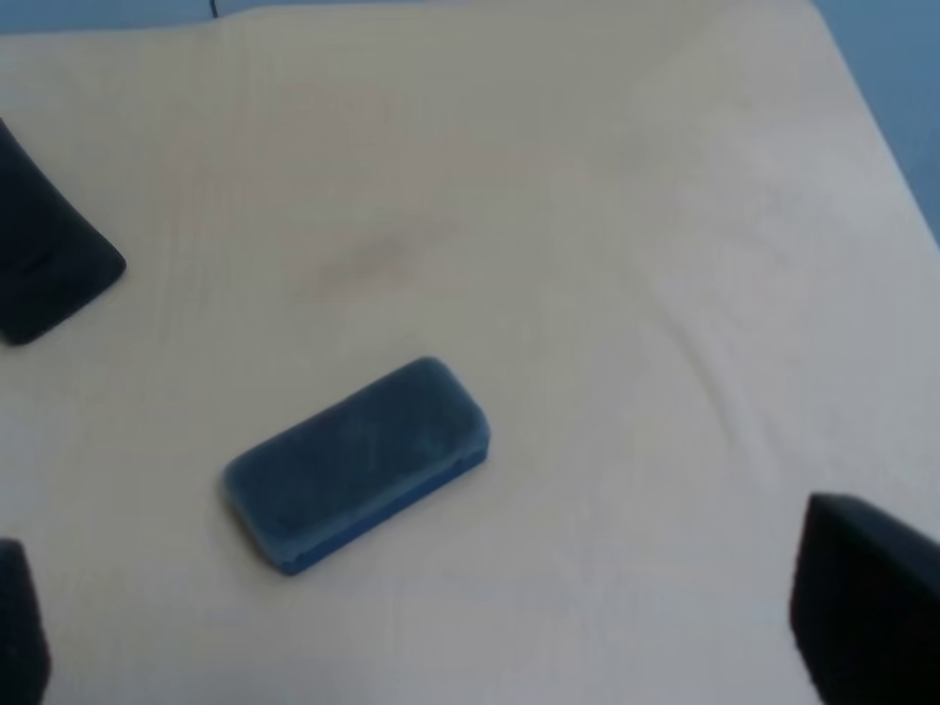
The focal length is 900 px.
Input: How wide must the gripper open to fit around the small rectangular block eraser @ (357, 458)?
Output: The estimated width of the small rectangular block eraser @ (357, 458) is 55 mm.
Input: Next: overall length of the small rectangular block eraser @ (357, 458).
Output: The longest measurement of the small rectangular block eraser @ (357, 458) is around 112 mm.
